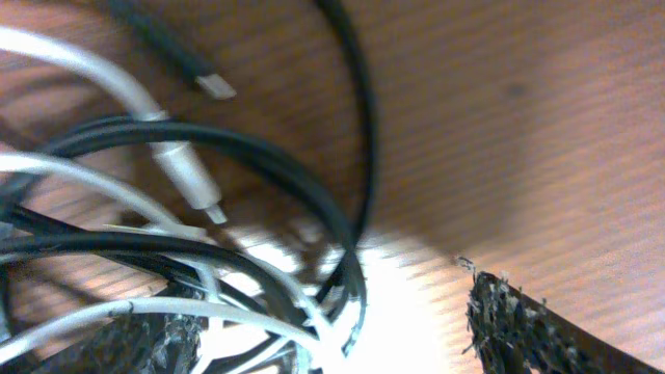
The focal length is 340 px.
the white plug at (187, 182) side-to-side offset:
left 4 centimeters
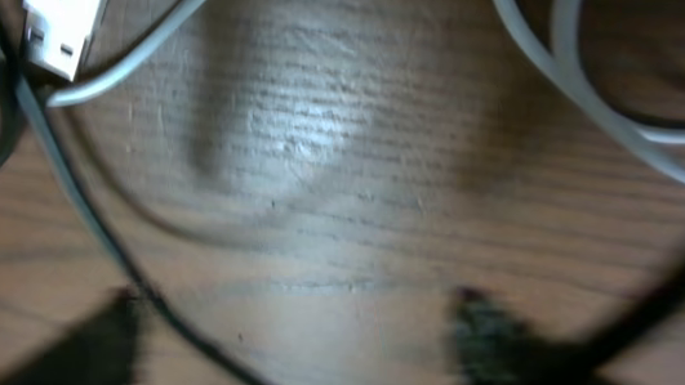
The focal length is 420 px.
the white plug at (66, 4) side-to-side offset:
left 5 centimeters
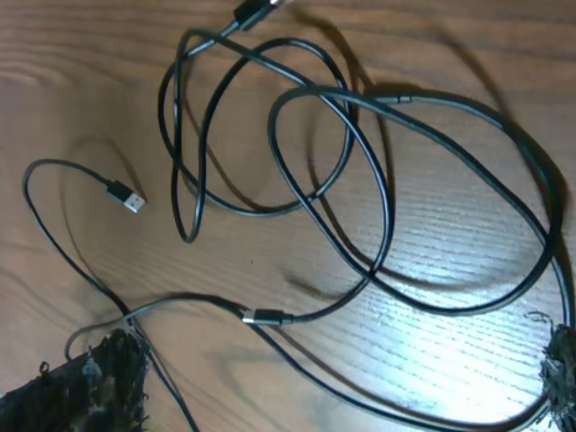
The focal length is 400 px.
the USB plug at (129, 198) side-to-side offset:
left 17 centimeters
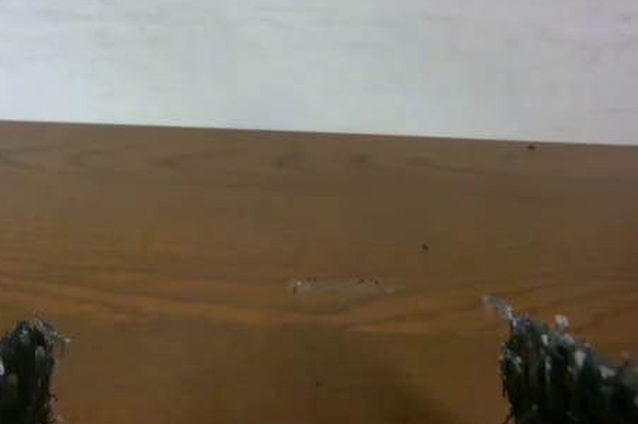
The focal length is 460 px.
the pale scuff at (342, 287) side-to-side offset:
right 6 centimeters
